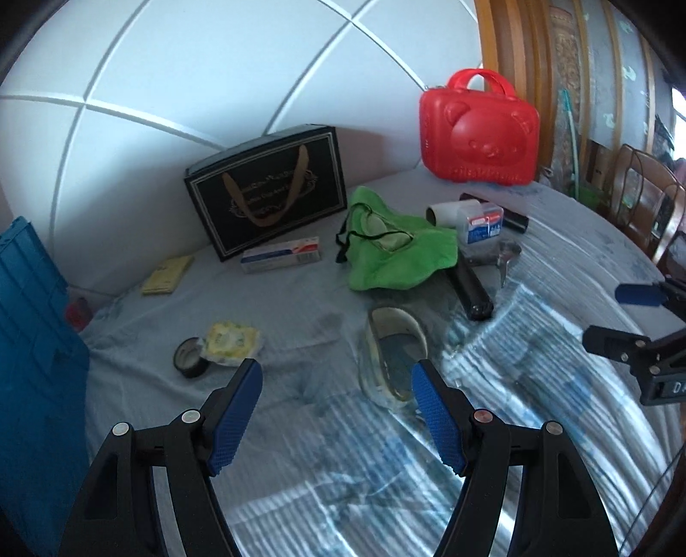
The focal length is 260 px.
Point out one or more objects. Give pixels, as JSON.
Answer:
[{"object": "wide clear tape roll", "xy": [392, 356]}]

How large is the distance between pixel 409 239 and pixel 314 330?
18.0 centimetres

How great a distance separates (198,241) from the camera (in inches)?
20.87

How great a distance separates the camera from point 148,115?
0.320 m

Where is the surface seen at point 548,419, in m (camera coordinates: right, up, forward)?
(0.219, -0.132, 0.186)

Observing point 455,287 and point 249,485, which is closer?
point 249,485

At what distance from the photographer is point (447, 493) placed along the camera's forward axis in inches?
6.61

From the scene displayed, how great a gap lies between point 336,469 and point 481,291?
10.25 inches

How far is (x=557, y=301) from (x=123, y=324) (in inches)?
29.26

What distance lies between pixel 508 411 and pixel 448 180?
558 mm

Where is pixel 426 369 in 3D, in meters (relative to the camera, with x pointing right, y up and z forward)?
(0.037, -0.032, 0.104)

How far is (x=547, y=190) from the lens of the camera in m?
0.518

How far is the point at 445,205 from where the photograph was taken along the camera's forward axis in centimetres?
41.4

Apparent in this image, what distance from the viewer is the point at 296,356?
0.987ft

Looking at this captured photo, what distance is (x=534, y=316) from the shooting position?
0.915 ft

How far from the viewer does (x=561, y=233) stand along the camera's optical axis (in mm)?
387

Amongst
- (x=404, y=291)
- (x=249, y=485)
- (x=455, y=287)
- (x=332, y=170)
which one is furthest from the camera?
(x=332, y=170)
